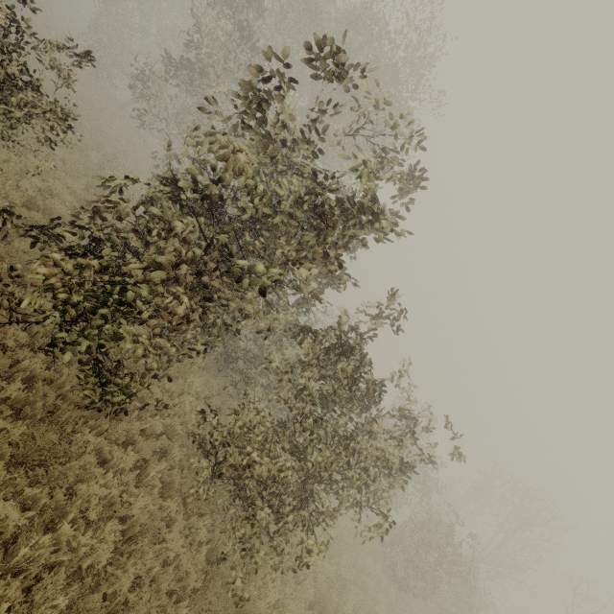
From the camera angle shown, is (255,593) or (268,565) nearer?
(255,593)

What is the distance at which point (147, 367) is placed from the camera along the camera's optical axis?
14.7 ft

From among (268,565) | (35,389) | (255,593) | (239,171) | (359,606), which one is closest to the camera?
(239,171)

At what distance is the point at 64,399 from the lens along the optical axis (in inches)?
226

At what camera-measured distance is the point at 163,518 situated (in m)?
6.07

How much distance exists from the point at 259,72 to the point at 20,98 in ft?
12.4

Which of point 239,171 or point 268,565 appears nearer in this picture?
point 239,171

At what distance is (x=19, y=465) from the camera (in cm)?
454

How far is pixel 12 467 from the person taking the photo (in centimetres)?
438

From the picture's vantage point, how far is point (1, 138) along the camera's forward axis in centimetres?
447

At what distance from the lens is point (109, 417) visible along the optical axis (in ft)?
21.5

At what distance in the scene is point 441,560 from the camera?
15320 millimetres

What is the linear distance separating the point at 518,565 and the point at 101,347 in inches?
1068

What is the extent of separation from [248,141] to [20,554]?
6.80 m

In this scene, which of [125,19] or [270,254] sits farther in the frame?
[125,19]

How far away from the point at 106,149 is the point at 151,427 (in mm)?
18199

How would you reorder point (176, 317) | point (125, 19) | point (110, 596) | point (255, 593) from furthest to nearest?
1. point (125, 19)
2. point (255, 593)
3. point (110, 596)
4. point (176, 317)

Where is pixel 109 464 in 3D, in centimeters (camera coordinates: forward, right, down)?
(566, -363, 291)

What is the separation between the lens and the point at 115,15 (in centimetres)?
2562

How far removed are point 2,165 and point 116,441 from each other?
7.74 m

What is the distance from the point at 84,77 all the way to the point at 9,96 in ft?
90.7

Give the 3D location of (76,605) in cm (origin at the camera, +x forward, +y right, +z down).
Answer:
(378, -284, 368)
